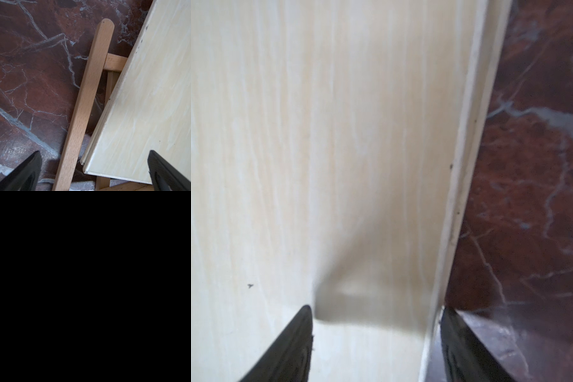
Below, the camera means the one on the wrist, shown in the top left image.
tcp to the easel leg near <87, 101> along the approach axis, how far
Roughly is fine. 2 inches
